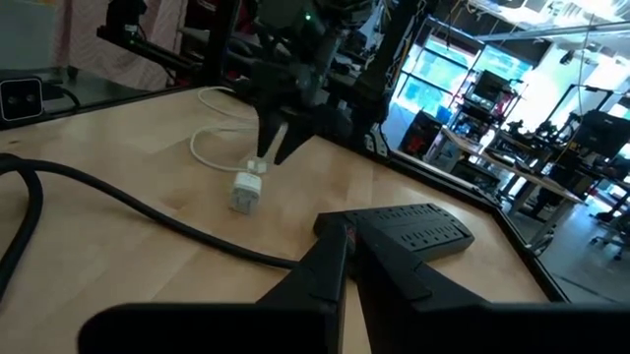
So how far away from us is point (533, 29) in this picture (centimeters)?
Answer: The camera is 486.3 centimeters from point (533, 29).
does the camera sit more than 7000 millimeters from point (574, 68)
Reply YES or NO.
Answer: NO
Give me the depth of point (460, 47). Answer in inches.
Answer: Point (460, 47) sits about 201.4 inches away.
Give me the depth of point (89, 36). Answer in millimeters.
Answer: 2234 millimeters.
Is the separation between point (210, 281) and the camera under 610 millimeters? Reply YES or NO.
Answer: YES
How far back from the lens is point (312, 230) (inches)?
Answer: That's 15.3 inches.
